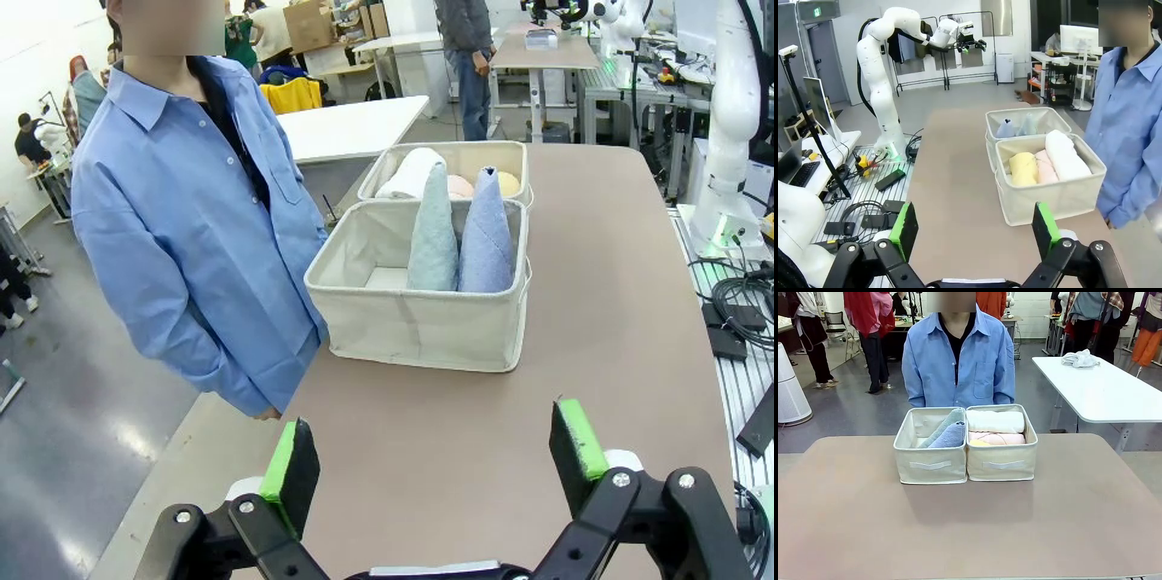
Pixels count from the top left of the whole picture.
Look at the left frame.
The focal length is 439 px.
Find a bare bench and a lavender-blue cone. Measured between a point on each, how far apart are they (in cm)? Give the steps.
Bare bench: at (605, 301), depth ≈ 62.5 cm
Lavender-blue cone: at (486, 237), depth ≈ 57.8 cm
Gap across the image ≈ 22.3 cm
Depth gap = 62.5 - 57.8 = 4.7 cm
Distance = √(gap across the image² + depth gap²) = √(22.3² + 4.7²) = 22.8 cm
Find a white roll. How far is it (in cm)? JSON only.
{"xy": [410, 175], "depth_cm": 76.4}
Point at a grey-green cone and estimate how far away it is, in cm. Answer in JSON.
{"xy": [433, 232], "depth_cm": 61.7}
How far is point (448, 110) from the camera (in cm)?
393.3
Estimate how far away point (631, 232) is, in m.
0.740
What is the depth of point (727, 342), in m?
0.652
